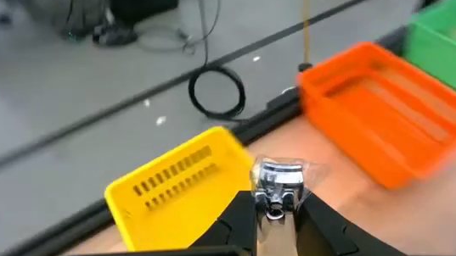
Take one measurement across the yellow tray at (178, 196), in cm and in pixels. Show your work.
Real span ≈ 11.2 cm
Edge pixels: (119, 231), (251, 158)
Span in pixels = √((251 - 119)² + (231 - 158)²) = 151 px
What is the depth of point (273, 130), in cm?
31.4
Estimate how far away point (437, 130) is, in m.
0.292
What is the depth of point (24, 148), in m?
1.410
